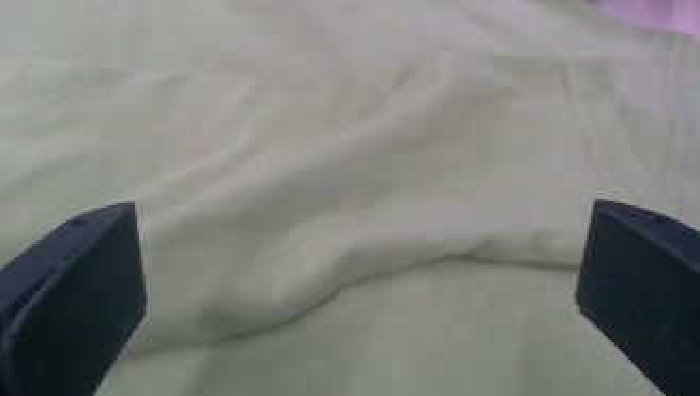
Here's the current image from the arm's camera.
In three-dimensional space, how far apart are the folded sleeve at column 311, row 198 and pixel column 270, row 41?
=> approx. 82 millimetres
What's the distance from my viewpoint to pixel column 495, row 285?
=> approx. 171 millimetres
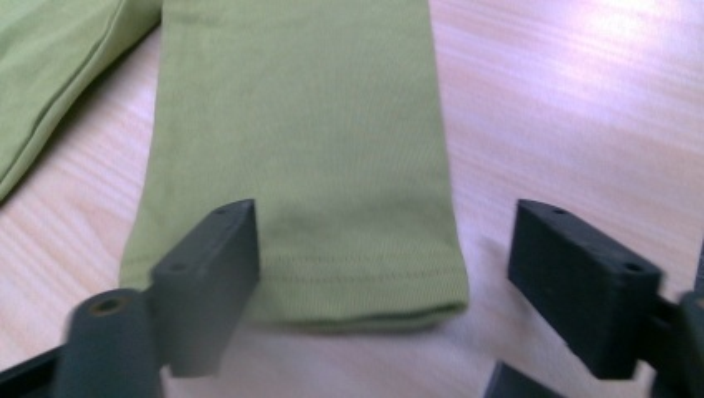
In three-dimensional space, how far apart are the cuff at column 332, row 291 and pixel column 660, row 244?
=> approx. 101 millimetres
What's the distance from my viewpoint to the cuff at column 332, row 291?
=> approx. 107 millimetres
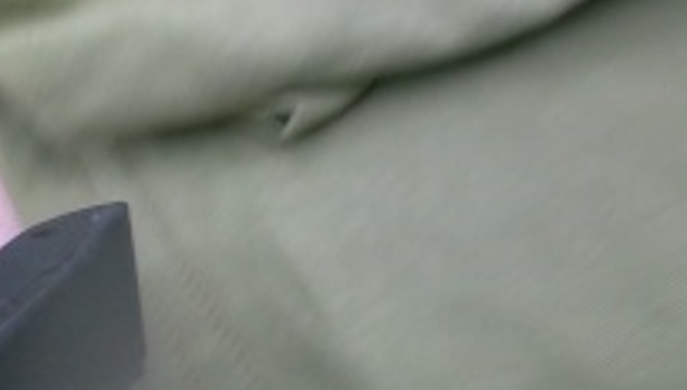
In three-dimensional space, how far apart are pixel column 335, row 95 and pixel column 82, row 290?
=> approx. 48 millimetres
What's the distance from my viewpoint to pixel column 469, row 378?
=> approx. 99 millimetres
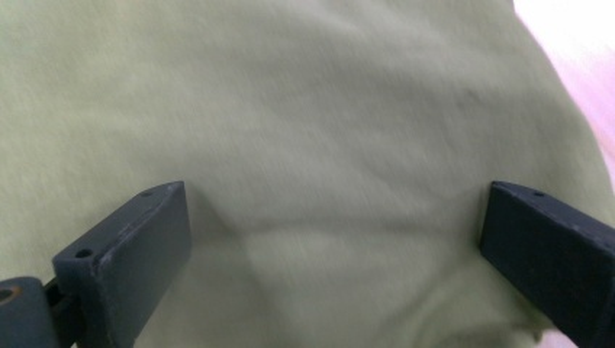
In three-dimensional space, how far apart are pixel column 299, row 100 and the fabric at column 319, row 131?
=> approx. 11 millimetres
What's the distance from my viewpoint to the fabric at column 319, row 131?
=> approx. 91 millimetres
